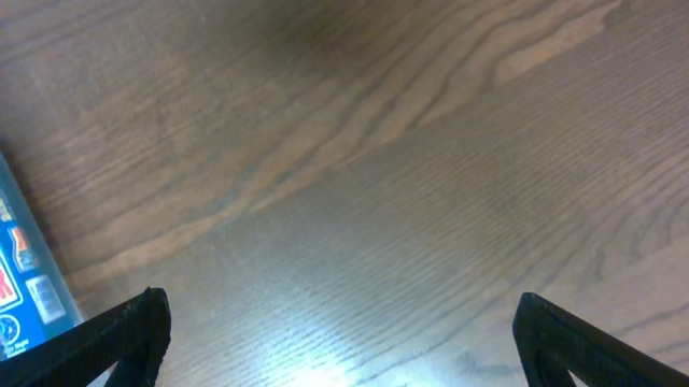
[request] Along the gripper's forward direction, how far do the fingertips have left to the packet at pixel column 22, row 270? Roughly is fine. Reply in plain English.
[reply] The packet at pixel column 22, row 270 lies ahead of the gripper tips, along the gripper axis, by 13 centimetres.
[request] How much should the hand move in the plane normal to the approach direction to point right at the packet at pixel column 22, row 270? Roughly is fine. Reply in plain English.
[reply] The alignment correction needed for the packet at pixel column 22, row 270 in the gripper's own frame is 23 centimetres left and 9 centimetres down.
